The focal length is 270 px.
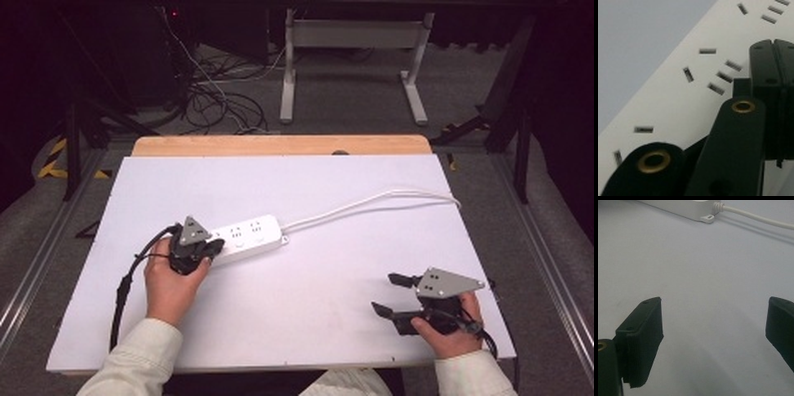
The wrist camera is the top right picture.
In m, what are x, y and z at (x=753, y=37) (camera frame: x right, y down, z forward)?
(0.026, -0.027, 0.119)

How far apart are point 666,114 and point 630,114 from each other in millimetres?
15

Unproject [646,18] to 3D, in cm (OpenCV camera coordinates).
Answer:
(-3.1, -5.2, 18.5)

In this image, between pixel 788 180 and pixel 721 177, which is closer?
pixel 721 177

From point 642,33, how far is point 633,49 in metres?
0.013

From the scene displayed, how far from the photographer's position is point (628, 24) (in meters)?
0.187

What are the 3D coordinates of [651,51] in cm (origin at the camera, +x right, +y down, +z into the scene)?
(-2.6, -2.9, 17.2)

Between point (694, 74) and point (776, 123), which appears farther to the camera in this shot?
point (694, 74)

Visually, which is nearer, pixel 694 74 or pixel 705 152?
pixel 705 152

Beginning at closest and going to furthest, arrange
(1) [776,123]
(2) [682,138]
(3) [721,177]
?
(3) [721,177]
(1) [776,123]
(2) [682,138]

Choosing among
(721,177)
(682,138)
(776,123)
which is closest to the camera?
(721,177)

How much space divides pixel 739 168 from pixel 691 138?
0.051m

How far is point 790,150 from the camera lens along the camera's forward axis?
8.3 cm

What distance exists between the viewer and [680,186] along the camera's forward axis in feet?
0.205

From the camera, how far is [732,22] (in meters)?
0.126

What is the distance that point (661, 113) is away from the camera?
0.378 feet

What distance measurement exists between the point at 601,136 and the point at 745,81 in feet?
0.204

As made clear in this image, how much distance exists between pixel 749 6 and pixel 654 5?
0.084 m

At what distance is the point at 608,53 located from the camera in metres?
0.180

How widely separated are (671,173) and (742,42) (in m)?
0.075

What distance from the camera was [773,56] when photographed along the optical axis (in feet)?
0.304

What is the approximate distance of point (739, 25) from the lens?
0.406ft

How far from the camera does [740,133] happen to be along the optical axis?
0.217 ft
